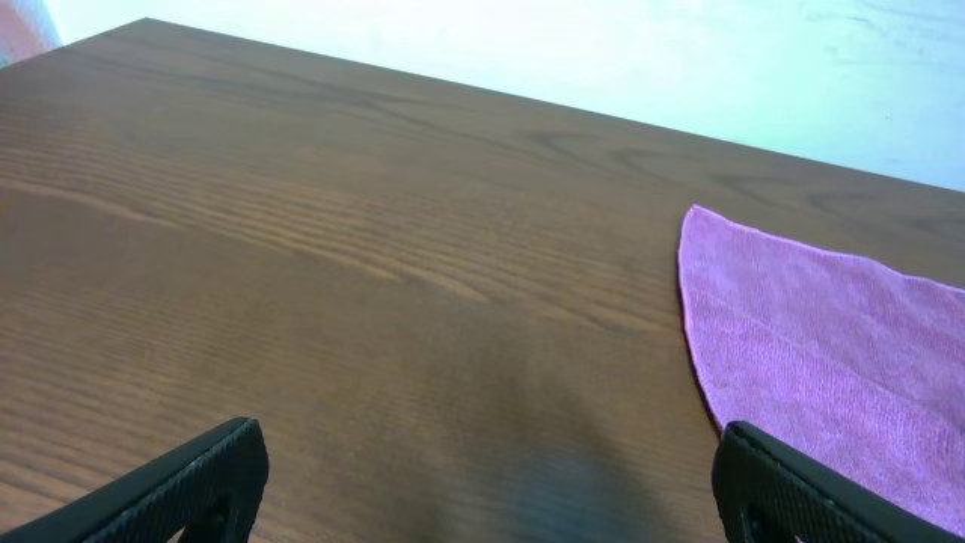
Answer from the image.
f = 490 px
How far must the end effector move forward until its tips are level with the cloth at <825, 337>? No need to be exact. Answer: approx. 22 cm
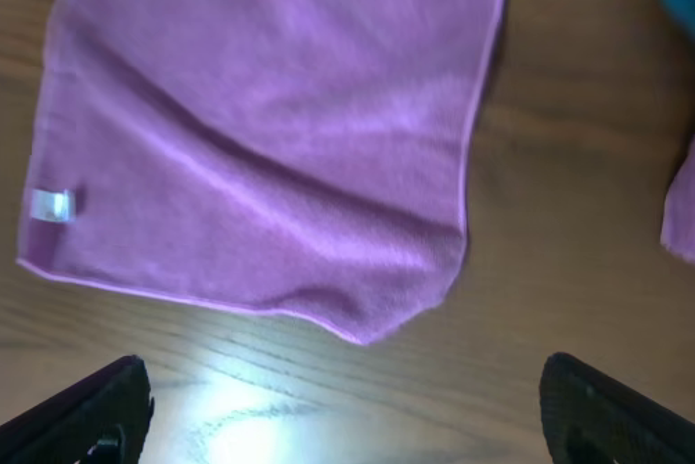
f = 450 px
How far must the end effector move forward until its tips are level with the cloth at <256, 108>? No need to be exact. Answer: approx. 23 cm
